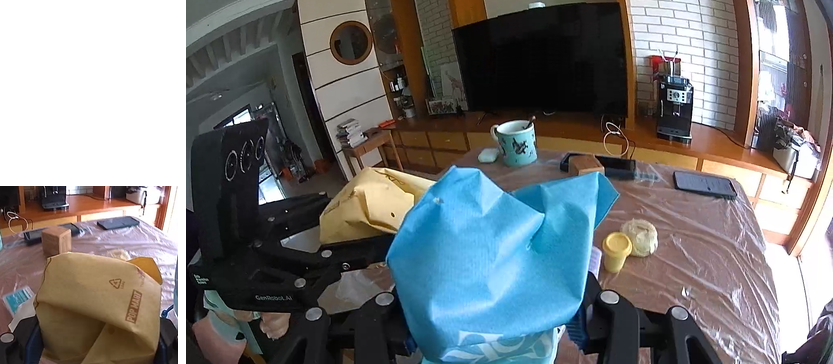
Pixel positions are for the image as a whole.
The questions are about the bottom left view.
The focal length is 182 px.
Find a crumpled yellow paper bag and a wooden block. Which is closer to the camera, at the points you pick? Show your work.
Crumpled yellow paper bag: at (99, 315), depth ≈ 7.3 cm
Wooden block: at (56, 242), depth ≈ 41.3 cm
Comparison: 7.3 < 41.3
Answer: crumpled yellow paper bag
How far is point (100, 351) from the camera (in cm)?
7.3
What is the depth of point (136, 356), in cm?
6.9
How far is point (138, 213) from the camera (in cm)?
177.8
